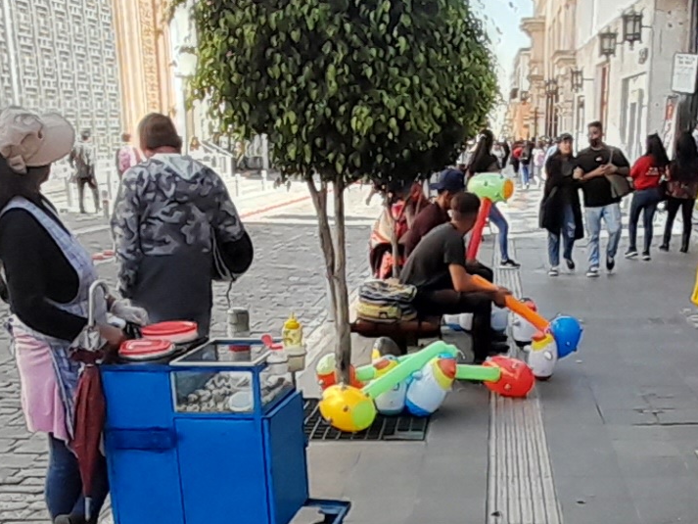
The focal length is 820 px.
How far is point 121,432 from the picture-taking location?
3.18 m

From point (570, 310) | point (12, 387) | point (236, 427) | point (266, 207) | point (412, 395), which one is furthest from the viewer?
point (266, 207)

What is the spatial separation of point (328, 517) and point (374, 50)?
2359 mm

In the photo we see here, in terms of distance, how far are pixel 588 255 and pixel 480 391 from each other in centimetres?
569

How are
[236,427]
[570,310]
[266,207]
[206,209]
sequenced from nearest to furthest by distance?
[236,427] < [206,209] < [570,310] < [266,207]

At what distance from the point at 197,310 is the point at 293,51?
1452 millimetres

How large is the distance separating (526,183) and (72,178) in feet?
52.1

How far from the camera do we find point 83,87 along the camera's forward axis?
2412 centimetres

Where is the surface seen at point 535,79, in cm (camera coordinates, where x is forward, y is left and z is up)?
(6906, -1603, 1560)

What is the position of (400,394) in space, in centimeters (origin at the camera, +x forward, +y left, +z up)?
(507, -33, -82)

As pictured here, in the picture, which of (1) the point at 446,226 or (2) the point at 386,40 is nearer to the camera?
(2) the point at 386,40

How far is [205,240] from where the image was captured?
4181 millimetres

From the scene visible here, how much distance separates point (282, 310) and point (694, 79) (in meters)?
10.8

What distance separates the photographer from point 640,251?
11.4 m

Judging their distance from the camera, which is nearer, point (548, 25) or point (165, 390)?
point (165, 390)

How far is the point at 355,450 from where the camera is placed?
4681mm

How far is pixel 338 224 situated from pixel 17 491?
2.28m

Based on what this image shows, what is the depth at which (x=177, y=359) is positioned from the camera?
317cm

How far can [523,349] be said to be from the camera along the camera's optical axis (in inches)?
246

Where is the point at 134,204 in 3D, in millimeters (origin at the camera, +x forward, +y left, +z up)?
(4087, 1002, 272)

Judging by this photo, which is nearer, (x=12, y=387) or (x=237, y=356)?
(x=237, y=356)

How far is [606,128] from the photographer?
88.9 ft

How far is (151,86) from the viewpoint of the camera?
91.1ft
